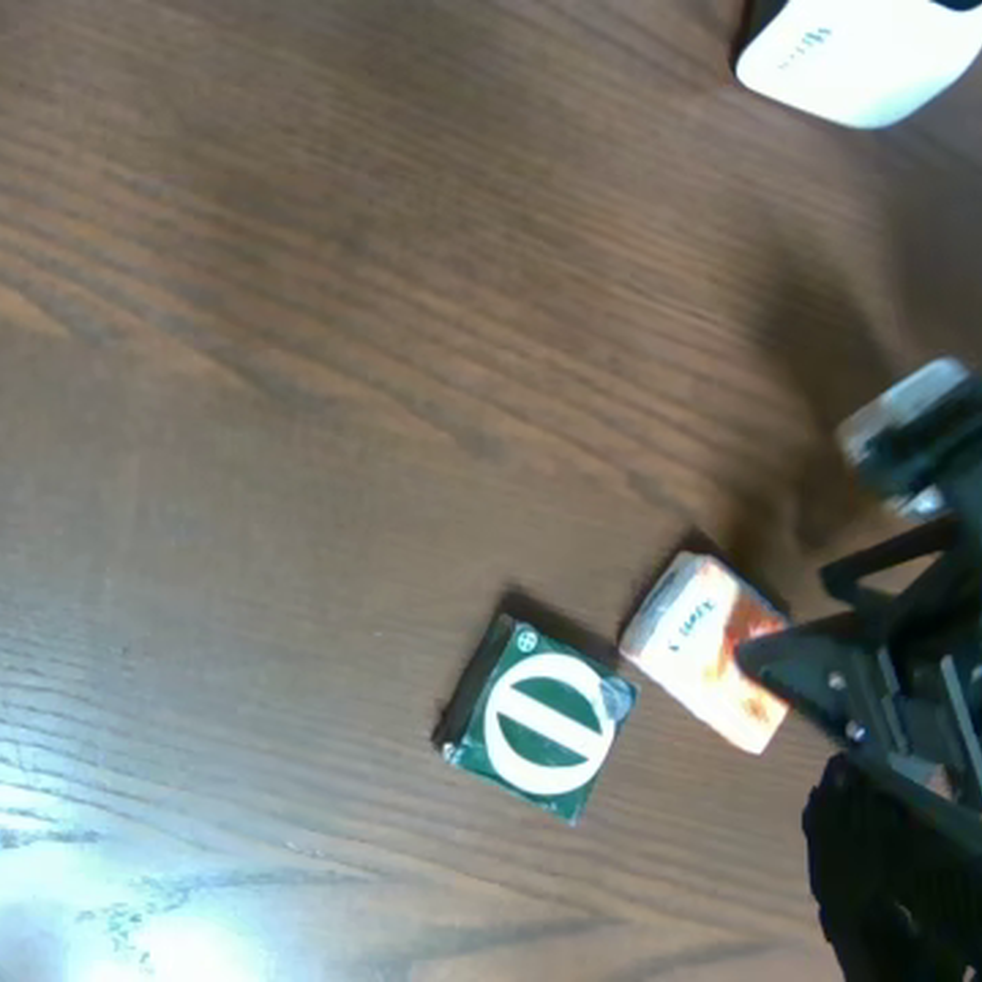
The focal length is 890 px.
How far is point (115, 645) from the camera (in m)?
0.342
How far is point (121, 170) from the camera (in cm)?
34.7
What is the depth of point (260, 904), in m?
0.352
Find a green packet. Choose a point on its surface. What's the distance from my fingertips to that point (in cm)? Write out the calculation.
Where the fingertips would meet: at (367, 807), depth ≈ 9.5 cm
Green packet: at (541, 705), depth ≈ 35.4 cm
Forward = object depth - fingertip depth = 35.4 - 9.5 = 25.9 cm
Right of the fingertips ≈ 6.7 cm
Down from the fingertips ≈ 5.1 cm
Total distance = √(forward² + right² + down²) = √(25.9² + 6.7² + 5.1²) = 27.2 cm
